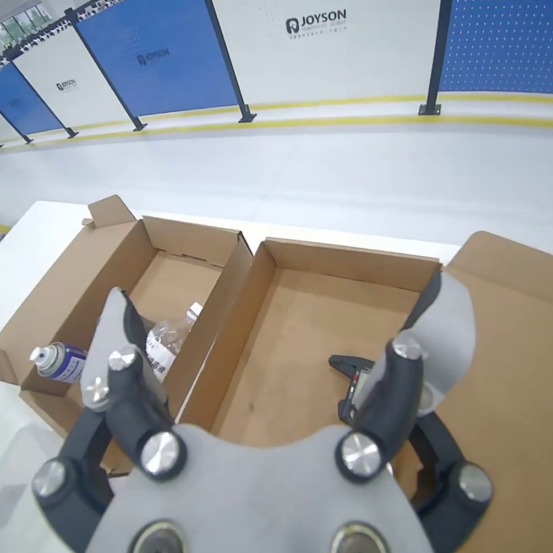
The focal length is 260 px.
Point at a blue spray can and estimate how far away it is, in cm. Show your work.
Pixel: (54, 360)
Edge pixels: (51, 379), (62, 342)
Span in pixels = √((62 - 51)² + (379 - 342)²) = 39 px
True span ≈ 4.6 cm
Depth = focal length × true span / span in pixels = 260 × 4.6 / 39 = 30.7 cm
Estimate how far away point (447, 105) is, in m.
1.753
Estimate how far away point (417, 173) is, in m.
1.538
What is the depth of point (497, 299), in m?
0.255
